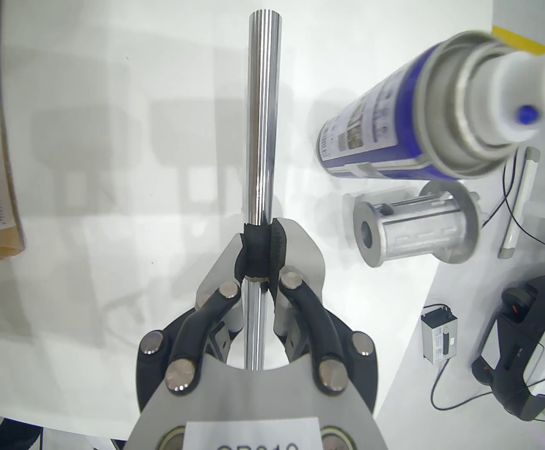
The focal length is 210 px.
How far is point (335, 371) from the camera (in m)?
0.061
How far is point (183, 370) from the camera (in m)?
0.063
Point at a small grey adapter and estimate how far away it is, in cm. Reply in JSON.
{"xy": [438, 338], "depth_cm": 84.1}
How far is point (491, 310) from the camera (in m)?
0.902
